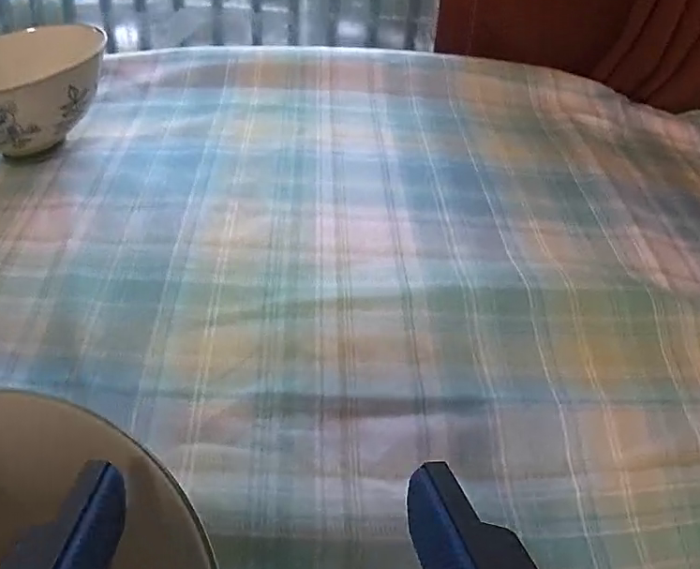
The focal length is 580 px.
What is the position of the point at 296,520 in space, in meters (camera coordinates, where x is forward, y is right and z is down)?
(0.187, -0.017, 0.081)

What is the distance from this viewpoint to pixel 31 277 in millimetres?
258

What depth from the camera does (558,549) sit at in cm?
18.8

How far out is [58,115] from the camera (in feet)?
1.003

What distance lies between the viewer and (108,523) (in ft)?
0.317

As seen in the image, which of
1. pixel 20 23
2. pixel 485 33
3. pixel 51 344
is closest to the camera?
pixel 51 344

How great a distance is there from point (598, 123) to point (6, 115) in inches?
17.22

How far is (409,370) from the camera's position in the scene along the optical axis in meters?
0.241

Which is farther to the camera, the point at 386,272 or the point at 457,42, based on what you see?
the point at 457,42

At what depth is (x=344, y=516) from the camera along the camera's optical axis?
0.625 feet

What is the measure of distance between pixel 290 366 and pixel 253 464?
48 mm

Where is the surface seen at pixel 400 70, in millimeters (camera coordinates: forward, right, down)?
(445, 44, -172)

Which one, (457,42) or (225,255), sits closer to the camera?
(225,255)

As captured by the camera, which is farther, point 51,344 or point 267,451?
point 51,344

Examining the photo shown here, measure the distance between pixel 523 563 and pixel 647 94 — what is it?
0.512 metres

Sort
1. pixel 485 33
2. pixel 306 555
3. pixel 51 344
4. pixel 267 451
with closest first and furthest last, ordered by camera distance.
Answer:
pixel 306 555 < pixel 267 451 < pixel 51 344 < pixel 485 33

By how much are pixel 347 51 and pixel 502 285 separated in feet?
0.883

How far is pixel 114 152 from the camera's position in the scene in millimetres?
346

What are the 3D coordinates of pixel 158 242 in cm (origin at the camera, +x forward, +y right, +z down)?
(28.4, -9.7, -2.2)

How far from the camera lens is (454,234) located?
31.3 cm

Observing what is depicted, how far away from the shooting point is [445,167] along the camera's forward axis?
1.194 ft

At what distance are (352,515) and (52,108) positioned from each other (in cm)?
27.7

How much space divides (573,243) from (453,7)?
0.280 metres
